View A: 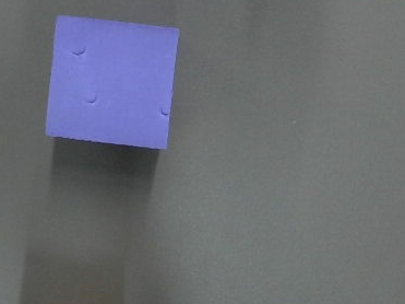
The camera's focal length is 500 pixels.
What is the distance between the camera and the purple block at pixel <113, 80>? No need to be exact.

about 25 cm

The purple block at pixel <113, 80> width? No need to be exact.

about 6 cm

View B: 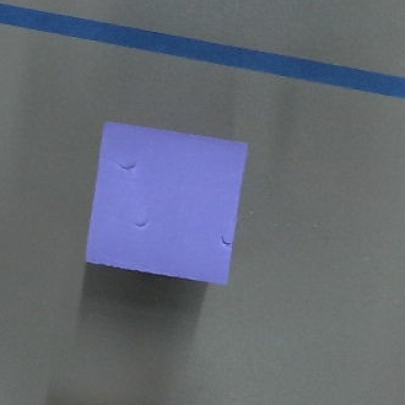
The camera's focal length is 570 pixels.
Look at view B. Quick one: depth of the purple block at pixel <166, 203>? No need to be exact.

about 24 cm

